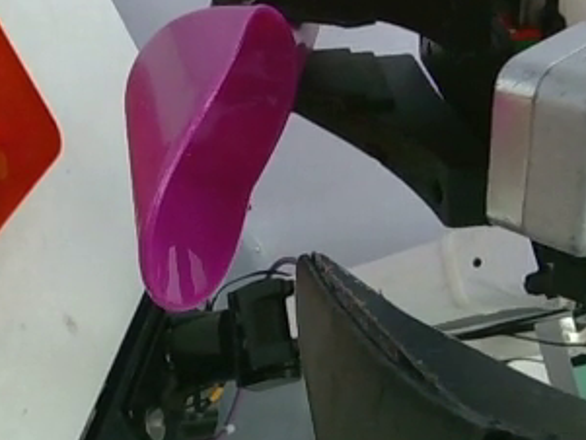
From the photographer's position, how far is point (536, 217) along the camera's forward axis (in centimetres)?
17.9

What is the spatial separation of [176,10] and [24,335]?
0.440 meters

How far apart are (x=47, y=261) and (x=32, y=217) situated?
3.5 cm

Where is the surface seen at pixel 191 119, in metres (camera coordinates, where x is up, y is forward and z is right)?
(0.024, 0.182, -0.024)

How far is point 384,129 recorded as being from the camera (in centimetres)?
26.1

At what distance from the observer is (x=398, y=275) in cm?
55.3

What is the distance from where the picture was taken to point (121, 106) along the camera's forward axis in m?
0.723

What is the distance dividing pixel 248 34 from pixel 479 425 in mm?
173

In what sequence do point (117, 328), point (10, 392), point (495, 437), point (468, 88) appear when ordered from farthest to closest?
point (117, 328)
point (10, 392)
point (468, 88)
point (495, 437)

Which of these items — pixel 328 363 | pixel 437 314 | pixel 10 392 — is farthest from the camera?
pixel 437 314

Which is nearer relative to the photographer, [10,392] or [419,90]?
[419,90]

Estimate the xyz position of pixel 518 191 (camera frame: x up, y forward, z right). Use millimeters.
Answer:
(7, 180, 49)

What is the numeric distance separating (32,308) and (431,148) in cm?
37.0

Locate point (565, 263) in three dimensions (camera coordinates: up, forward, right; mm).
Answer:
(-10, 187, 61)

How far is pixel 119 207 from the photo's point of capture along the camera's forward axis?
2.212 ft

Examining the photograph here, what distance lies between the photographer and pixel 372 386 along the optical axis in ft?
0.321

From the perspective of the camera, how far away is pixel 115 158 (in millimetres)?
686

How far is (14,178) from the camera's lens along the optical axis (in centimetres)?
49.0

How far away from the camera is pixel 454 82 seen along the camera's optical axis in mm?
250

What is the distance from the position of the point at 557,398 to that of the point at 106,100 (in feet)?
2.152

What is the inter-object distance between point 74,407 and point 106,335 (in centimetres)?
7.5

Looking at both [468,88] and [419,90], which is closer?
[468,88]

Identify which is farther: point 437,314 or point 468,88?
point 437,314
